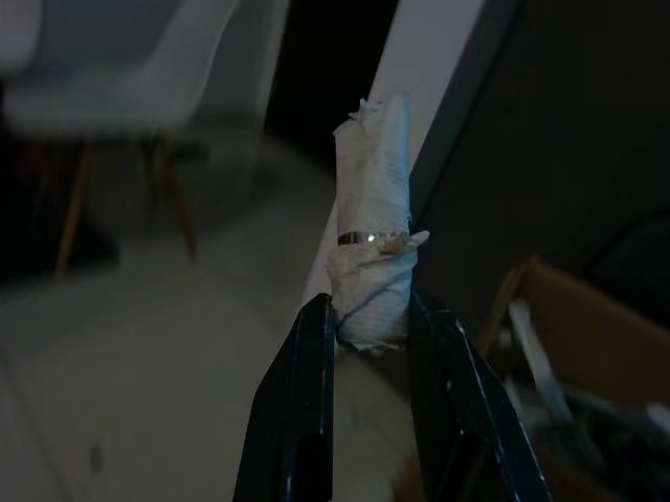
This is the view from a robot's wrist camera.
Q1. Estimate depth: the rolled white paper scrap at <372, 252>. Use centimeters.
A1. 9.8cm.

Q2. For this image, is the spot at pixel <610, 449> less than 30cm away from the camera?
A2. No.

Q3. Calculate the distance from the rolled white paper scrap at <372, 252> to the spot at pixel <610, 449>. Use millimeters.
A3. 512mm.

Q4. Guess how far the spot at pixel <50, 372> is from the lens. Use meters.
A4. 0.838m.

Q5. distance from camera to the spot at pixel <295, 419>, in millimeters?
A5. 68mm.

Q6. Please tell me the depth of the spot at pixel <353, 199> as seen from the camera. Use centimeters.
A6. 10.2cm.

